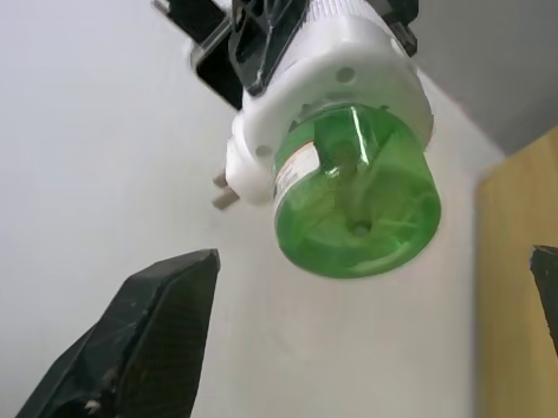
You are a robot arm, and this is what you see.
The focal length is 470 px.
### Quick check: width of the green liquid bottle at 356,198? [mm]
45 millimetres.

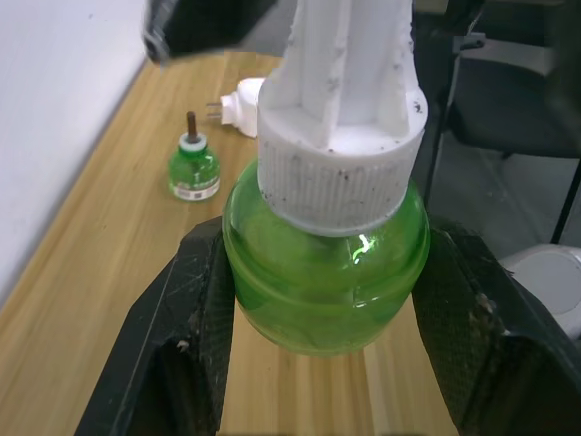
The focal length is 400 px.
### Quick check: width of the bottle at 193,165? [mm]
36 millimetres.

